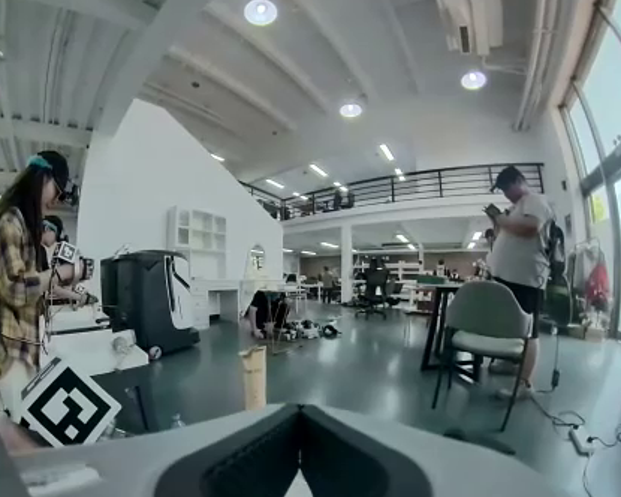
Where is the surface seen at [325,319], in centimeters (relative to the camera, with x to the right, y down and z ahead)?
(28.9, 133.3, 409.6)

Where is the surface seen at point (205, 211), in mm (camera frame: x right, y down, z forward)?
(-1733, -654, 3612)

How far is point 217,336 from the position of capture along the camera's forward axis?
2716 mm

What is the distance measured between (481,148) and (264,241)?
5920 millimetres

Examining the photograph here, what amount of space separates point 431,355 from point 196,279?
3.166 meters

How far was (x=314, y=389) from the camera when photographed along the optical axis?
1.405m

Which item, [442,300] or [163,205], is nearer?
[442,300]

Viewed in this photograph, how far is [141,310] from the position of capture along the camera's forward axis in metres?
1.721

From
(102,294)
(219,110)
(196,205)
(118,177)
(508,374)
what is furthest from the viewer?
(219,110)

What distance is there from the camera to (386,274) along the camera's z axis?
4.167 m

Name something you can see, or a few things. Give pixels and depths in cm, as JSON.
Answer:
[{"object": "cardboard box", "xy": [252, 376], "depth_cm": 28.0}]

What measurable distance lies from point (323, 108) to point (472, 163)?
4.553 meters

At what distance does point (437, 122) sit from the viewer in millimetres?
5602

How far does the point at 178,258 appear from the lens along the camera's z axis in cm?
214.7

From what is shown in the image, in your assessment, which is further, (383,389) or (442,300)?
(442,300)

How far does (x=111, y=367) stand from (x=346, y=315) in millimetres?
4500

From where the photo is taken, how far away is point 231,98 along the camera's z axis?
6.107 meters

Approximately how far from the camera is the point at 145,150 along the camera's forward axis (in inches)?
113.91
